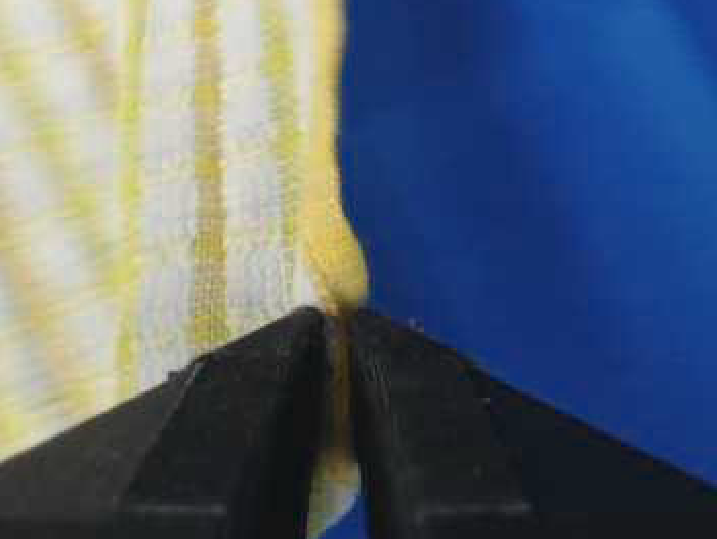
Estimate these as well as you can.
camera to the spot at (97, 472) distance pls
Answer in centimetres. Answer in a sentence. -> The spot at (97, 472) is at a depth of 9.5 cm.
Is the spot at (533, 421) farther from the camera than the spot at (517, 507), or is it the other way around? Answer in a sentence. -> Given the spot at (533, 421) and the spot at (517, 507), the farther one from the lens is the spot at (533, 421).
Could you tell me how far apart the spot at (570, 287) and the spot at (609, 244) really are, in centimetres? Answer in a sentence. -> The distance separating the spot at (570, 287) and the spot at (609, 244) is roughly 0.9 cm.
